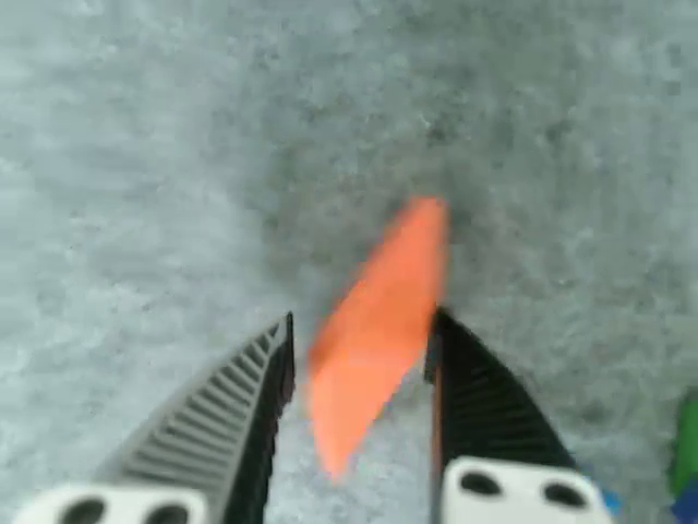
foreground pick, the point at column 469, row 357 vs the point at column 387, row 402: the point at column 469, row 357
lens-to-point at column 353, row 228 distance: 4.3 inches
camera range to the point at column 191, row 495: 2.8 inches
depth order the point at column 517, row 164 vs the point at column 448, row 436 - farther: the point at column 517, row 164
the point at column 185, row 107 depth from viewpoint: 3.9 inches
